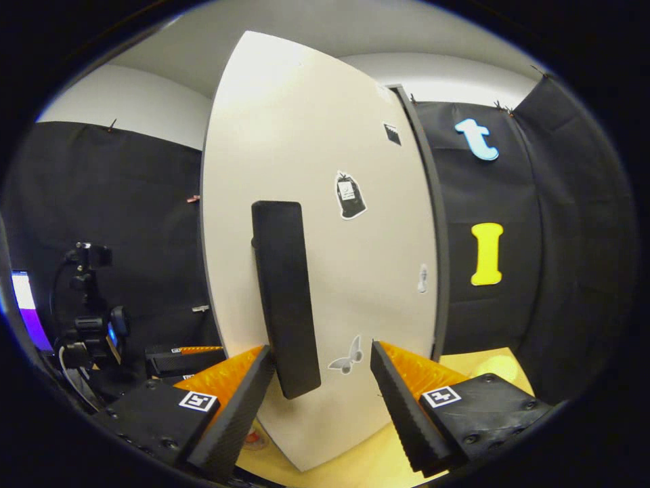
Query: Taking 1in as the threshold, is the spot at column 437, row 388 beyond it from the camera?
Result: Yep.
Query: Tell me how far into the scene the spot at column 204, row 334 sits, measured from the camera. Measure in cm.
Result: About 98.1cm.
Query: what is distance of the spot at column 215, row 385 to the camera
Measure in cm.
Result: About 7.8cm.
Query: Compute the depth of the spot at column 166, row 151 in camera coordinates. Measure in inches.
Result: About 41.6in.
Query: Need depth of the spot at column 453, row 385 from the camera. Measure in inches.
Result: About 2.6in.
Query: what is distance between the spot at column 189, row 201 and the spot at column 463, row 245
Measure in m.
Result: About 1.482m.
